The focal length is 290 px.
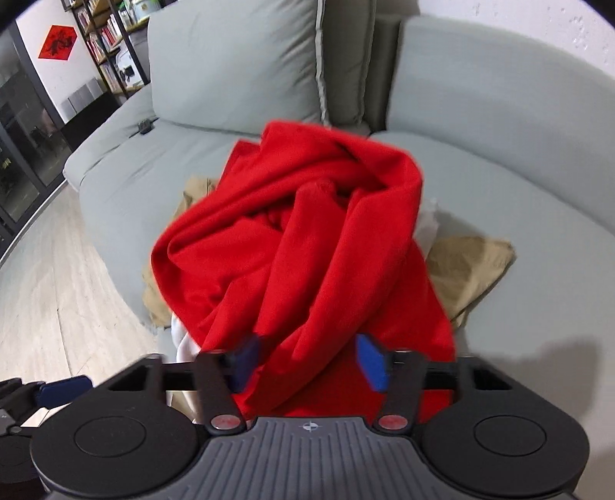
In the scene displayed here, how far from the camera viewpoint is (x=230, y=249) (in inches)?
8.15

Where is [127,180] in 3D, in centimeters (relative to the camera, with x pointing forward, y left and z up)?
(67.3, 53.2, 25.2)

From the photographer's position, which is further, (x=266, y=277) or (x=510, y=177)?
(x=510, y=177)

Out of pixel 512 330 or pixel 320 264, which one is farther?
pixel 512 330

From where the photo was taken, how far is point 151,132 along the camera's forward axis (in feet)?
2.832

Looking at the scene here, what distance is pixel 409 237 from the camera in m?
0.199

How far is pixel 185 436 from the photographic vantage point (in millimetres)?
48

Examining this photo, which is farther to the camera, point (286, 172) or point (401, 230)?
point (286, 172)

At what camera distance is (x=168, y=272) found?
214 millimetres

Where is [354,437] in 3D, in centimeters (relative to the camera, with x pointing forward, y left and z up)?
(5.2, -0.9, -3.6)

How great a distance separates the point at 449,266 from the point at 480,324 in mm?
77

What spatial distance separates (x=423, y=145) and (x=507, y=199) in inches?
7.86

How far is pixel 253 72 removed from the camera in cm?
47.7

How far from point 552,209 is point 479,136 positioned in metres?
0.204

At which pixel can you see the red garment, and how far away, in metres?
[308,231], 0.194 metres

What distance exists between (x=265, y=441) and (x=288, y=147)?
0.768 ft

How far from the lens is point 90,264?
1131 millimetres

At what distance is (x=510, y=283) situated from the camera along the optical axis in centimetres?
29.0

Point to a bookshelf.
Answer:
[112, 50]
